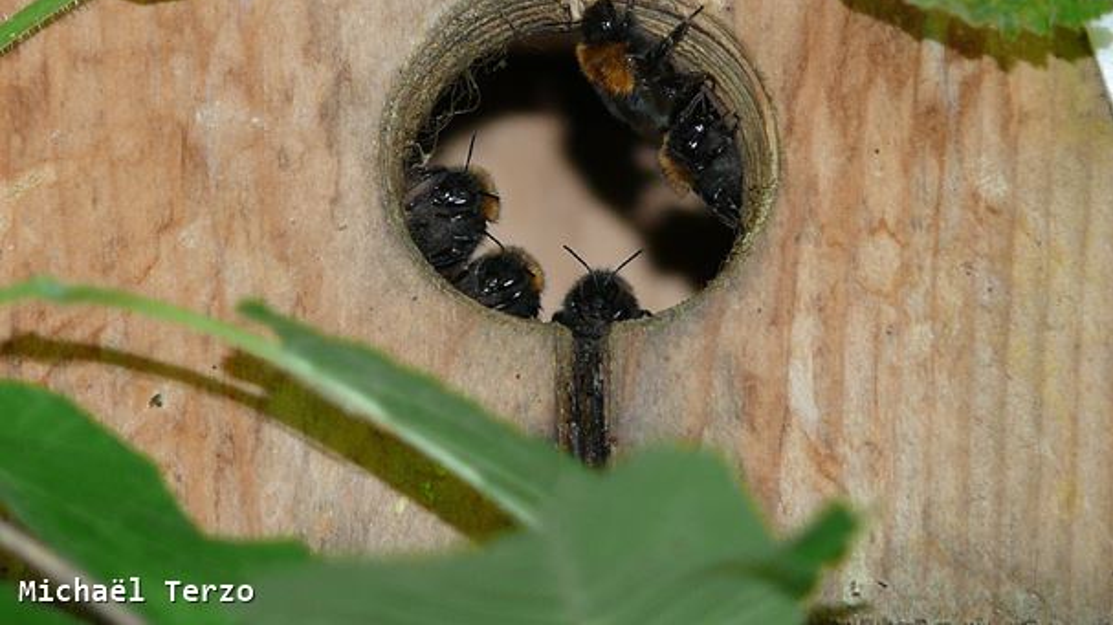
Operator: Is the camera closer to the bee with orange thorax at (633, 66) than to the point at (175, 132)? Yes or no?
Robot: no
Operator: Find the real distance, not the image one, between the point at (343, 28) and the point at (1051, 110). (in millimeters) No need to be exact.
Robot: 50
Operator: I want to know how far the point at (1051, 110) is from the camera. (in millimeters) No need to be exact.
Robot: 183
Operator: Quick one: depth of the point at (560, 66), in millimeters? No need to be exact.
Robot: 258
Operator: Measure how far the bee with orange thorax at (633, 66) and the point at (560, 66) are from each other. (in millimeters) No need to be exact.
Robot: 41
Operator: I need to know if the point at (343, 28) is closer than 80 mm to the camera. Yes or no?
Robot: no
